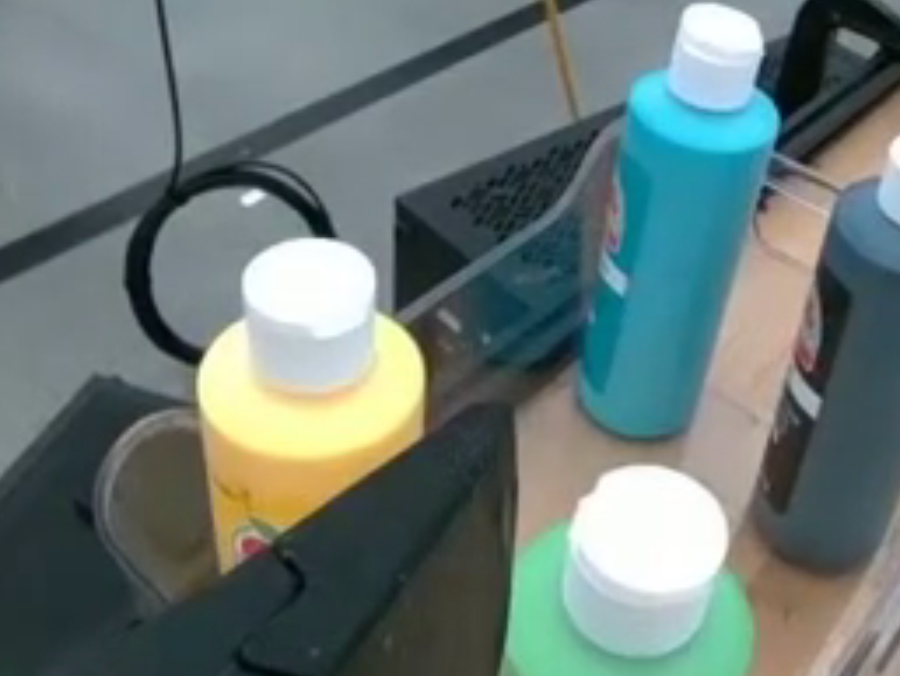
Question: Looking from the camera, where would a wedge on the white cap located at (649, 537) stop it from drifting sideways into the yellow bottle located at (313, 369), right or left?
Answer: left

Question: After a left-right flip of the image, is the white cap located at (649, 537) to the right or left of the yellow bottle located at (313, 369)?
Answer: left

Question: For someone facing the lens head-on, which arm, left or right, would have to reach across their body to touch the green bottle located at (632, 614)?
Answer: right

